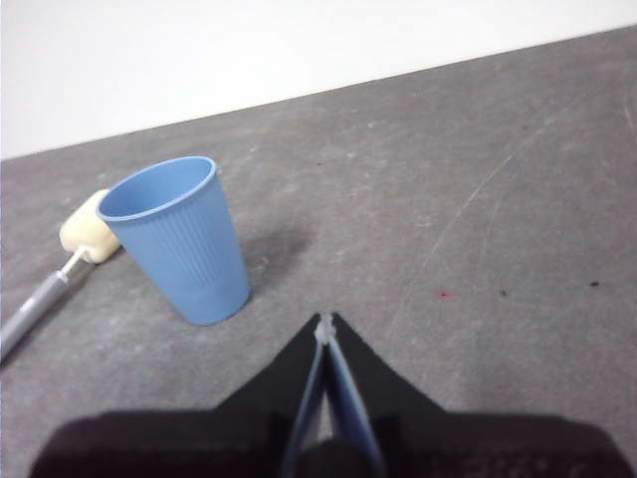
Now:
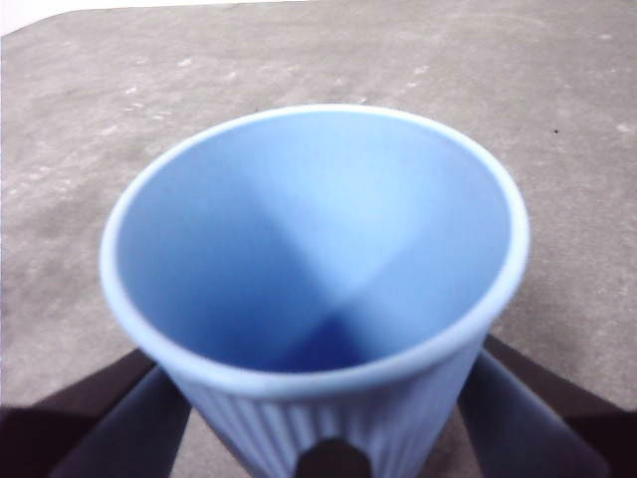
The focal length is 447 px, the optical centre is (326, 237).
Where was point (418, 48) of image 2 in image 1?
[253, 137]
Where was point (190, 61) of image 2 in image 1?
[105, 174]
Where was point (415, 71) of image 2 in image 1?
[251, 150]
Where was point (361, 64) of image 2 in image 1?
[219, 152]
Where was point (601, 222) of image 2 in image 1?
[330, 197]
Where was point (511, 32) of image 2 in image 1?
[306, 118]
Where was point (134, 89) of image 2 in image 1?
[69, 198]
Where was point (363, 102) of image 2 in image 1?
[220, 172]
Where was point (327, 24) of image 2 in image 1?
[197, 133]
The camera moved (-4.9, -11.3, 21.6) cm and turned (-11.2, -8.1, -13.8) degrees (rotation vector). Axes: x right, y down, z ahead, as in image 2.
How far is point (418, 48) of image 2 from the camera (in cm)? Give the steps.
Match in image 1: (253, 137)
Lens distortion: small
Corrected for the turn = (253, 137) rotated by (11.2, 8.1, 13.8) degrees = (352, 34)
Parallax in x = 352 - 418 = -66 px
Pixels from centre = 352 - 326 = 26 px
Depth = (focal length × move right - pixels from centre × move ahead) / parallax = (447 × (-4.9) - 26 × 21.6) / (-66) = (-2190.3 - 561.6) / (-66) = -2751.9 / (-66) = 41.7 cm
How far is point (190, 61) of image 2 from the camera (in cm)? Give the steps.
Match in image 1: (105, 174)
Lens distortion: small
Corrected for the turn = (105, 174) rotated by (11.2, 8.1, 13.8) degrees = (200, 43)
Parallax in y = 43 - 61 = -18 px
Pixels from centre = 43 - 237 = -194 px
Depth = (focal length × move down - pixels from centre × move ahead) / parallax = (447 × (-11.3) - (-194) × 21.6) / (-18) = (-5051.1 - (-4190.4)) / (-18) = -860.7 / (-18) = 47.8 cm
